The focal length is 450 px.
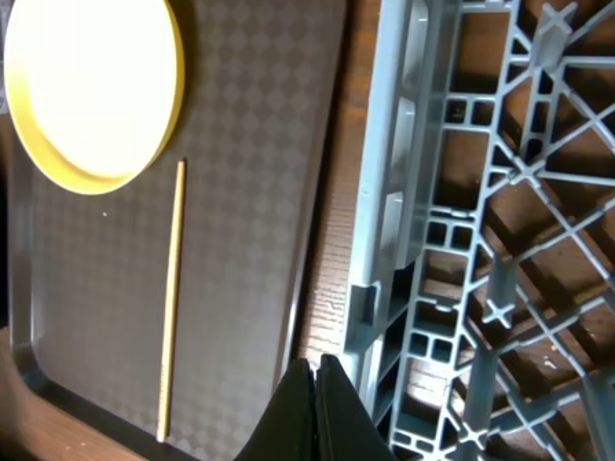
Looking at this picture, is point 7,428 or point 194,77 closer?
point 194,77

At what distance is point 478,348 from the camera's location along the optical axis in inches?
9.80

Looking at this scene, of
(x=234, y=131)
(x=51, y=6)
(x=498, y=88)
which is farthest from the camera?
(x=51, y=6)

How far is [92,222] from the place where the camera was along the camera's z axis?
38.3cm

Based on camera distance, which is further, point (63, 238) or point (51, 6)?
point (63, 238)

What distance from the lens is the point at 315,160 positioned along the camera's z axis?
0.930ft

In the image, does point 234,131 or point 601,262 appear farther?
point 234,131

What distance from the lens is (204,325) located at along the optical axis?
348mm

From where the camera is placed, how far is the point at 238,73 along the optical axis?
0.30 metres

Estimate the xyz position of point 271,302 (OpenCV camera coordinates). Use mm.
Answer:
(-25, 51, 318)

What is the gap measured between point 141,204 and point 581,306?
308mm

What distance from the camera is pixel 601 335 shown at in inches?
9.25

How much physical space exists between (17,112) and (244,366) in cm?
28.9

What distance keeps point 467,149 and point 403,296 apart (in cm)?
8.9

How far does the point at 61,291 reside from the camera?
414 millimetres

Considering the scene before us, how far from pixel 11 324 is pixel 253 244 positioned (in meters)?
0.29

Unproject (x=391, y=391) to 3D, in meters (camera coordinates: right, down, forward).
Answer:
(0.051, 0.098, 0.271)

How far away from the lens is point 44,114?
0.38 m

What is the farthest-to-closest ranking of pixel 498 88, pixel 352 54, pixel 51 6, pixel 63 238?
pixel 63 238, pixel 51 6, pixel 352 54, pixel 498 88

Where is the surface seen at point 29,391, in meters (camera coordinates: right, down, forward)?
(-0.279, 0.162, 0.443)

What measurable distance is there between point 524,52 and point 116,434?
0.43 metres

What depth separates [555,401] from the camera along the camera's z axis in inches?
9.34

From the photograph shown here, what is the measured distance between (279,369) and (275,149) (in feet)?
0.52
